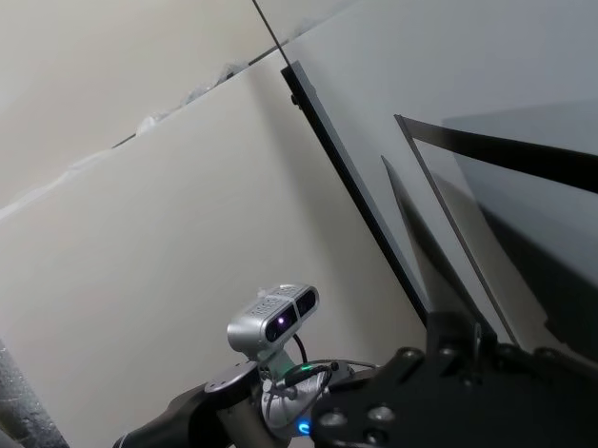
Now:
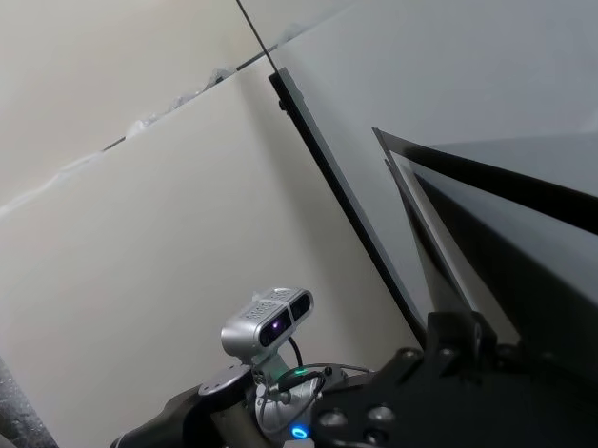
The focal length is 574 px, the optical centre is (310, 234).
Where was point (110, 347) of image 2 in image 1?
[121, 345]
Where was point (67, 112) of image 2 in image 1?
[77, 109]
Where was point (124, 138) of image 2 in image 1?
[134, 135]
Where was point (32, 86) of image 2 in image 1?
[42, 82]
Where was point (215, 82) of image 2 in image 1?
[226, 77]
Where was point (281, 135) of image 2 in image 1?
[292, 131]
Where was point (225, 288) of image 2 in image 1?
[236, 286]
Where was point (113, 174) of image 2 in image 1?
[124, 171]
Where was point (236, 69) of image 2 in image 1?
[248, 64]
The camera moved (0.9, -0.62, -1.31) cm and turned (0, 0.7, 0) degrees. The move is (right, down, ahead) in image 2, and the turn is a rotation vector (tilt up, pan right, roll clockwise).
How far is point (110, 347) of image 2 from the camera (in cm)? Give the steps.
In image 1: (121, 345)
Lens distortion: small
Corrected for the turn = (121, 345) rotated by (0, -0.7, 0) degrees = (113, 345)
Disparity in x = 113 - 110 = 3 px, too small to triangulate
Estimated depth ≈ 113.4 cm
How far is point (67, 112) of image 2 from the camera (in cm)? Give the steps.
In image 1: (77, 109)
Lens distortion: small
Corrected for the turn = (77, 109) rotated by (0, -0.7, 0) degrees = (69, 108)
Disparity in y = 108 - 112 = -4 px, too small to triangulate
Estimated depth ≈ 119.0 cm
